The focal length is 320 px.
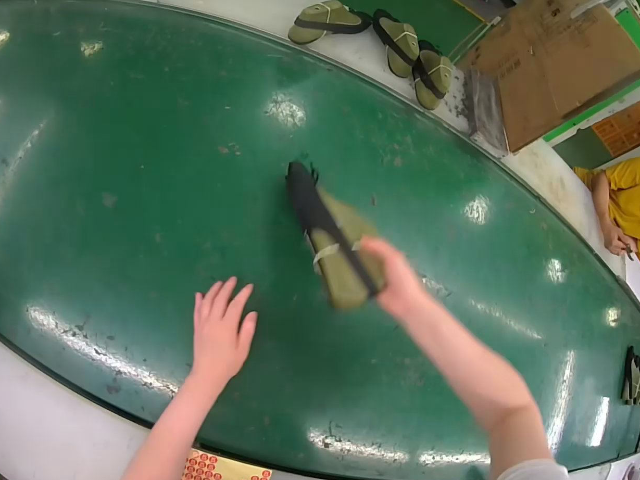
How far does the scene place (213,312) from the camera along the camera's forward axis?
1.420 feet

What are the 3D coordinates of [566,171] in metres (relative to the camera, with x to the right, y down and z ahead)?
(0.876, -0.257, 0.864)

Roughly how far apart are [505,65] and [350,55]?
53.9cm

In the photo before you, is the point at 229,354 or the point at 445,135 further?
the point at 445,135

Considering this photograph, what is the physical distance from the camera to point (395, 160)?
2.213 feet

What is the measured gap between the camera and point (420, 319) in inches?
15.39

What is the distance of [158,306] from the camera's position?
1.456 feet

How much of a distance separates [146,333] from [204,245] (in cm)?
17.4

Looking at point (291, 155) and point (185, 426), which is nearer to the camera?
point (185, 426)

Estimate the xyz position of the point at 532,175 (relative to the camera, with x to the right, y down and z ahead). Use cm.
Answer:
(63.8, -20.4, 79.3)

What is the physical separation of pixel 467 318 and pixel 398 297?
1.096ft

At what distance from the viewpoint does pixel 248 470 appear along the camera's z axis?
374 mm

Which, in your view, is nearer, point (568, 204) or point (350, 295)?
point (350, 295)

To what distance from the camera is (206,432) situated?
0.420 m

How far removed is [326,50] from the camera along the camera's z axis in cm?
68.2

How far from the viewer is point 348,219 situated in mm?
451

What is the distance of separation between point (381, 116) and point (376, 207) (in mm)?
244

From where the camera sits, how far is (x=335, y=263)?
17.08 inches

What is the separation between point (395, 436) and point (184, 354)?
413 mm

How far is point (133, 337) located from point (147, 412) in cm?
12.3

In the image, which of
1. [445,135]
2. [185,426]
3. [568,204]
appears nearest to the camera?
[185,426]

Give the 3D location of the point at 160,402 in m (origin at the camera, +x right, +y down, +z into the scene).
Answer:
(-0.249, 0.252, 0.407)

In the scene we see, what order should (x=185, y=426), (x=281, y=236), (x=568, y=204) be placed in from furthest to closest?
(x=568, y=204) → (x=281, y=236) → (x=185, y=426)
